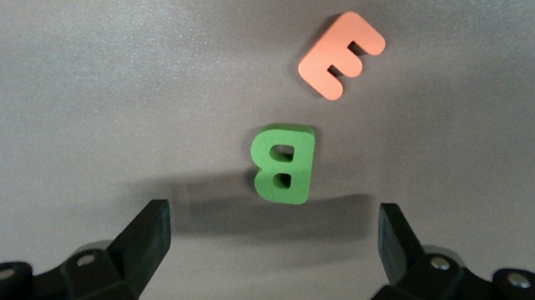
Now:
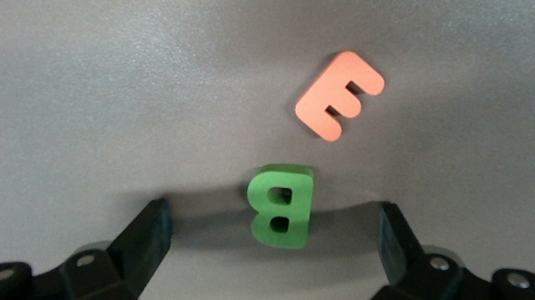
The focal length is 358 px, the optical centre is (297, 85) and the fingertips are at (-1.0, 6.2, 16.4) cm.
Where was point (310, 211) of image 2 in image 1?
[312, 169]
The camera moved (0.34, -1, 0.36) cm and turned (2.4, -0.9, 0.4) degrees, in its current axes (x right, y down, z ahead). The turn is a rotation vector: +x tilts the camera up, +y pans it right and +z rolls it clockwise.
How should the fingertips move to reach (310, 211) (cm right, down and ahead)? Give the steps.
In image 1: (312, 169)
Lens distortion: small
With the camera's turn undone = (312, 169) rotated by (-2.4, 0.9, -0.4) degrees = (318, 185)
Parallax in y = 185 - 211 = -26 px
Pixels from centre = 185 - 85 = 100 px
Depth = (focal length × move down - pixels from centre × move ahead) / parallax = (358 × (-1) - 100 × 0.36) / (-26) = (-358 - 36) / (-26) = -394 / (-26) = 15.2 cm
Right of the camera = (x - centre x) × depth / focal length = (310 - 297) × 15.2 / 358 = 0.6 cm
Down from the camera = (y - centre y) × depth / focal length = (211 - 85) × 15.2 / 358 = 5.3 cm
Offset = (right, down, depth) - fingertips = (0.6, 5.3, 15.2) - (-1.0, 6.2, 16.4) = (1.6, -0.9, -1.2) cm
Between the fingers? yes
